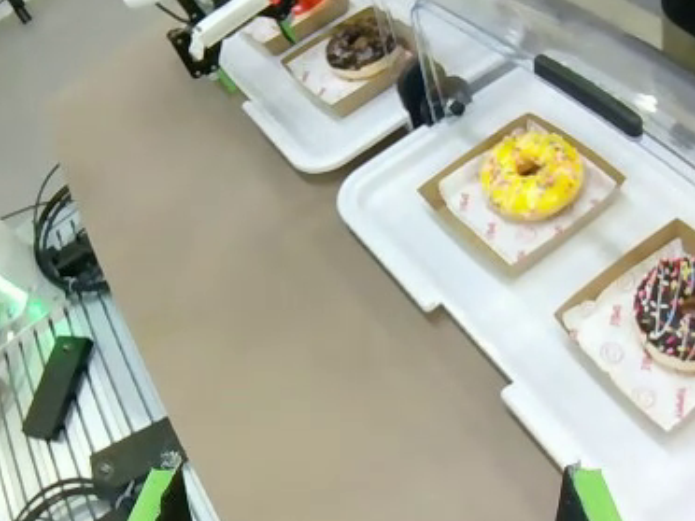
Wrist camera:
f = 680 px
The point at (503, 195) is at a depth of 23.3 inches.
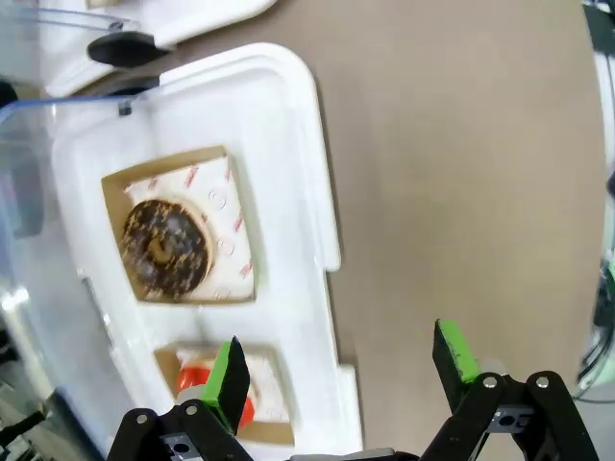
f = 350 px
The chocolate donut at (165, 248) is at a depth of 11.7 inches.
